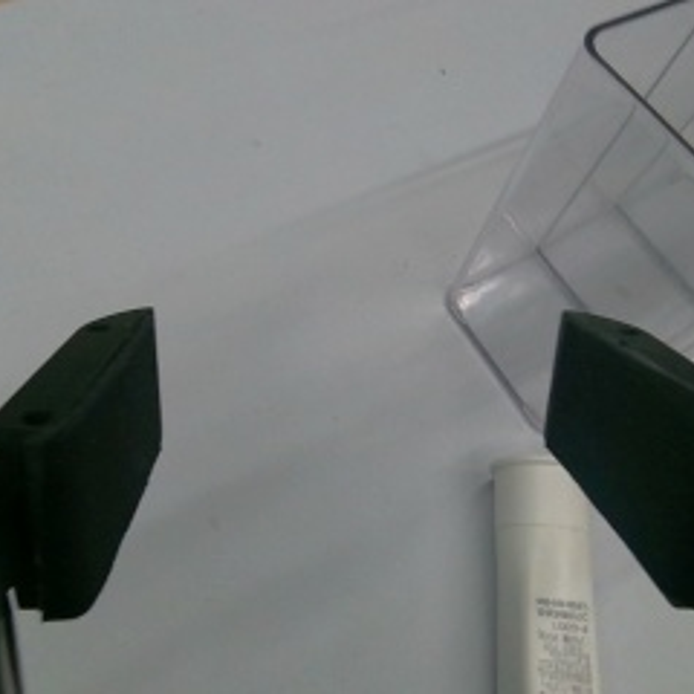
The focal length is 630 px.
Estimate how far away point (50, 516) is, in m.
0.070
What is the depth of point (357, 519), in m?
0.180
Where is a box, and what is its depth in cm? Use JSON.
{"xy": [689, 189], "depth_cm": 11.4}
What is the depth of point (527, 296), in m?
0.179
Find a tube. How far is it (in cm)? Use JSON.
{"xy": [547, 579], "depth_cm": 16.2}
